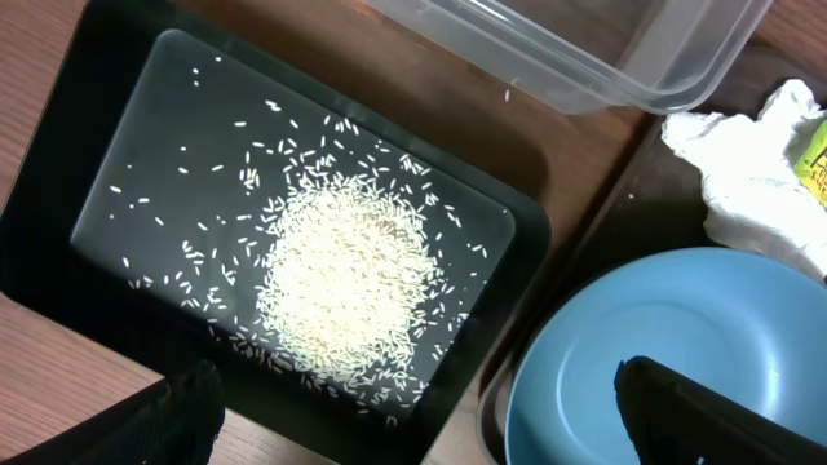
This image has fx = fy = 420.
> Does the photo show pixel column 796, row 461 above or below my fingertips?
Below.
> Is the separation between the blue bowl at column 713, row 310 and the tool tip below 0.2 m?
No.
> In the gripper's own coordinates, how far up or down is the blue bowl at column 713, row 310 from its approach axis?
Down 0.084 m.
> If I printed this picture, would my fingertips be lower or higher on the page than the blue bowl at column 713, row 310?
Lower.
